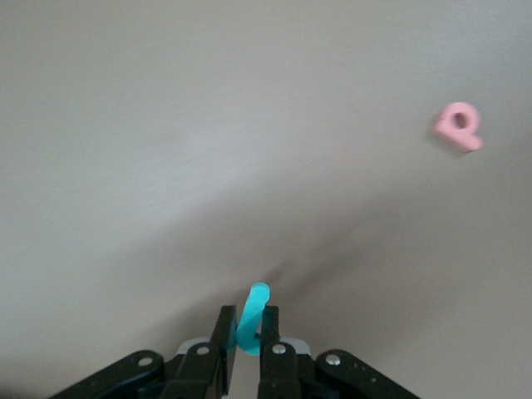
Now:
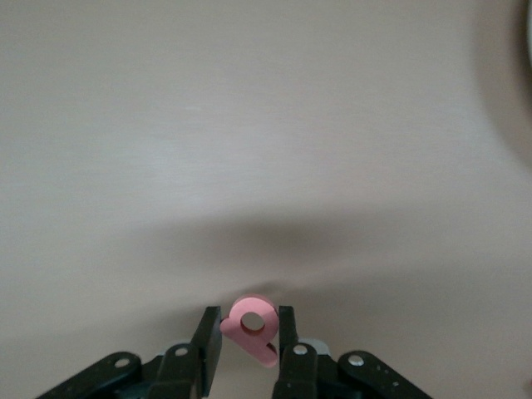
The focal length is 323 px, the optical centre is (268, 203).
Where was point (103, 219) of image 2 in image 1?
[211, 101]
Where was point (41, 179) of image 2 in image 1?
[141, 83]
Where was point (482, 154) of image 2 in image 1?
out of view
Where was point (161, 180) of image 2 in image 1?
[251, 48]
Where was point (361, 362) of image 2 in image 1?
on the gripper
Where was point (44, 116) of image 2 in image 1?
[123, 22]
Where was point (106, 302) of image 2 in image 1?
[241, 177]
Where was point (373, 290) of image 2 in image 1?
[472, 89]
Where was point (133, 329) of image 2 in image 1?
[274, 195]
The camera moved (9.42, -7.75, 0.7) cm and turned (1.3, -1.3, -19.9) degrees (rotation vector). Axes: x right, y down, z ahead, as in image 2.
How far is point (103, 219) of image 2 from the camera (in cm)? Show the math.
In image 1: (211, 101)
Lens distortion: small
Corrected for the turn = (211, 101) rotated by (-1.3, 1.3, 19.9) degrees = (255, 97)
Shift in x = 255 - 103 = 152 px
Pixels from centre = 255 - 268 = -13 px
Depth = (focal length * move right - pixels from centre * move ahead) / shift = (323 * 9.42 - (-13) * 0.7) / 152 = (3042.66 - (-9.1)) / 152 = 3051.76 / 152 = 20.1 cm
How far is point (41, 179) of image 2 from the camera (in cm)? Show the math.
In image 1: (141, 83)
Lens distortion: small
Corrected for the turn = (141, 83) rotated by (-1.3, 1.3, 19.9) degrees = (197, 58)
Shift in x = 197 - 41 = 156 px
Pixels from centre = 197 - 268 = -71 px
Depth = (focal length * move right - pixels from centre * move ahead) / shift = (323 * 9.42 - (-71) * 0.7) / 156 = (3042.66 - (-49.7)) / 156 = 3092.36 / 156 = 19.8 cm
